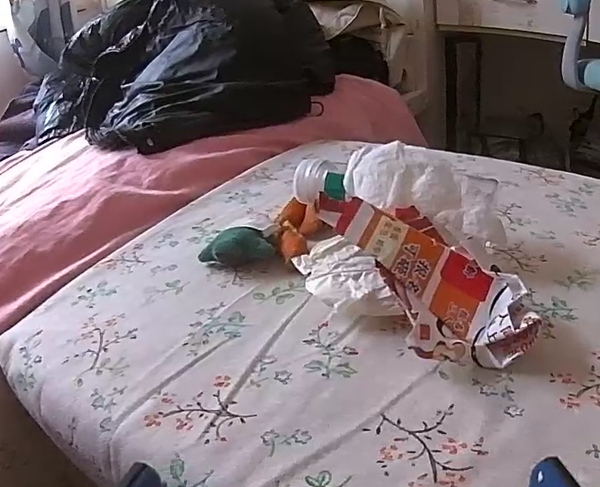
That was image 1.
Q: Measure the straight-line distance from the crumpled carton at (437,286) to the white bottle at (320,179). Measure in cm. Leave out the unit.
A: 15.4
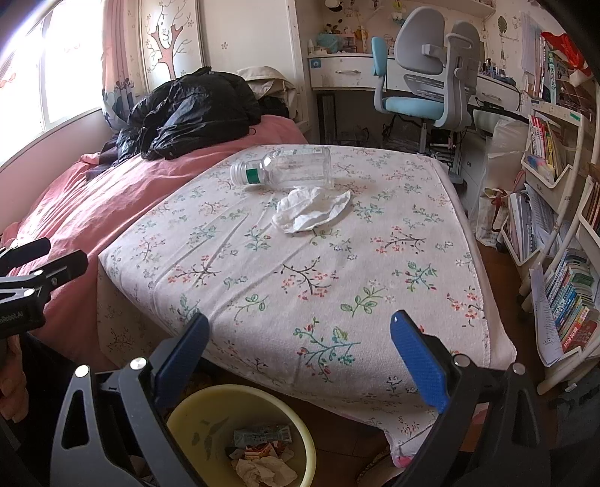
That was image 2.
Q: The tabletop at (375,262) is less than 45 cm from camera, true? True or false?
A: True
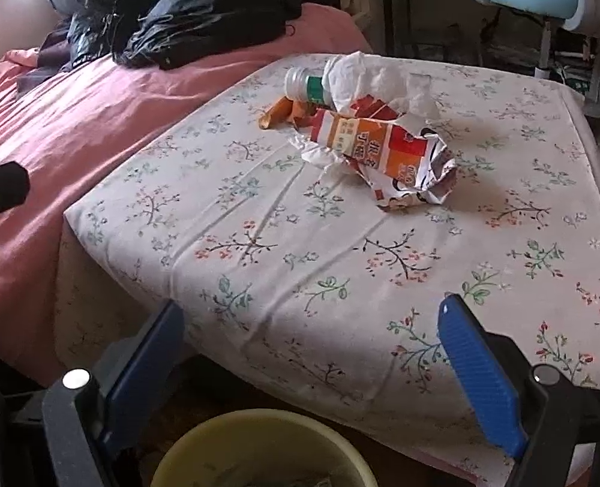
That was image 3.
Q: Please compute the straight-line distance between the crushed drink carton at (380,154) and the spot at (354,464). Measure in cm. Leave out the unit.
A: 27.4
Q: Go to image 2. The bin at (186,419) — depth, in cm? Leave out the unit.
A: 25.4
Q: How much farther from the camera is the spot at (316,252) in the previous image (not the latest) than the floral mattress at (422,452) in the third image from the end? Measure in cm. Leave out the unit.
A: 4.6
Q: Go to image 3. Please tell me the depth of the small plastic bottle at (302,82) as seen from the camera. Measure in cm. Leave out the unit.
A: 37.3
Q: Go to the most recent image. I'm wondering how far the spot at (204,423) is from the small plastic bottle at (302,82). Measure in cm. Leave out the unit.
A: 37.3
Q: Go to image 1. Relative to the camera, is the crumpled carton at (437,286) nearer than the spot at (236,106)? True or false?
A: True
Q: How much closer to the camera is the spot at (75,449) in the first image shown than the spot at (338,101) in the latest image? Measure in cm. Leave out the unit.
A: 10.8
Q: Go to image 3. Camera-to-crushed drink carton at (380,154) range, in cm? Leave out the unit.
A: 28.4
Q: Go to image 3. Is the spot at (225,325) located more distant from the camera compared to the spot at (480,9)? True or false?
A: False
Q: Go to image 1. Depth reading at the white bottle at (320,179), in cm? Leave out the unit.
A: 37.0
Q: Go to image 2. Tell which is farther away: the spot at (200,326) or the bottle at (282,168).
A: bottle at (282,168)
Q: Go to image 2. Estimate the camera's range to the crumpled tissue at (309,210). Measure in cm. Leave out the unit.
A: 28.0
